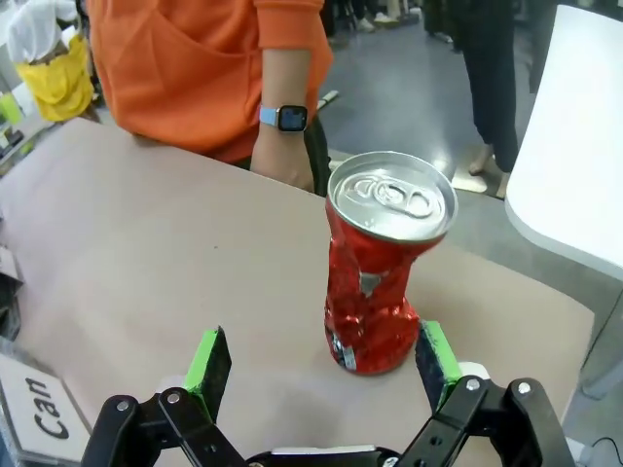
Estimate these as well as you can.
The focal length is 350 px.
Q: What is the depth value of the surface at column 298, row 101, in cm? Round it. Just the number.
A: 40
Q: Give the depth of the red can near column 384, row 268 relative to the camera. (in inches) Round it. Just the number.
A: 5
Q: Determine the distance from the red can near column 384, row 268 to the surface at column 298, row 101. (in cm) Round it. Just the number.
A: 33
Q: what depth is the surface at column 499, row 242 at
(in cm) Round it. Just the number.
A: 126
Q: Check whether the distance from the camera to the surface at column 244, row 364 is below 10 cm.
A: No
